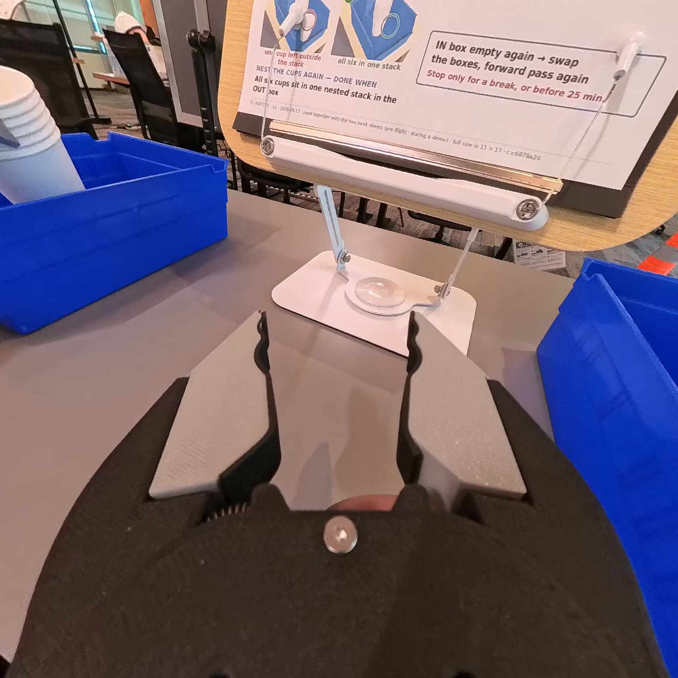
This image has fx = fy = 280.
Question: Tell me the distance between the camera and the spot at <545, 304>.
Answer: About 0.390 m

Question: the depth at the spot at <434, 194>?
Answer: About 0.185 m

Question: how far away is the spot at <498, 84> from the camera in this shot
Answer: About 0.175 m

